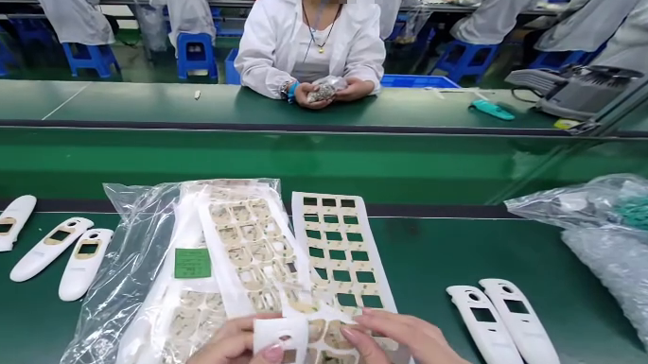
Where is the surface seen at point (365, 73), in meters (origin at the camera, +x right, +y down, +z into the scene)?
(0.112, -0.443, 1.042)

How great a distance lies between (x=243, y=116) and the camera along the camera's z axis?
1027mm

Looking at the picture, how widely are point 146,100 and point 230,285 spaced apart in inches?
37.02

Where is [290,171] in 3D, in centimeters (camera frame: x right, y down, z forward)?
(-15.1, -5.8, 131.9)

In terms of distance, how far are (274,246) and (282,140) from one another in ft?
3.03

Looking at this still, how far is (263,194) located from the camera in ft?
1.58

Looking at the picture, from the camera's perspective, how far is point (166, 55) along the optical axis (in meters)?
3.28

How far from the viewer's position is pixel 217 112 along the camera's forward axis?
3.348 ft

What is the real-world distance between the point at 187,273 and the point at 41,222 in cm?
28.1

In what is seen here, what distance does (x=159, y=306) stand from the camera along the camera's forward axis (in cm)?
28.0

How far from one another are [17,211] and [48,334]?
10.26 inches

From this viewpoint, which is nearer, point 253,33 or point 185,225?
point 185,225

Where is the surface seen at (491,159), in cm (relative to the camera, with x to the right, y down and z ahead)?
(77.0, -12.9, 171.3)

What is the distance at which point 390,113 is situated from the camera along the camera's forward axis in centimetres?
100.6

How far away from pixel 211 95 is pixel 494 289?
1015 millimetres

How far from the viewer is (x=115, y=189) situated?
14.61 inches

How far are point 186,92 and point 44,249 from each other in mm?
841

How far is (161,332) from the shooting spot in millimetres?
258

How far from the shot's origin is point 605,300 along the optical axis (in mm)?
475
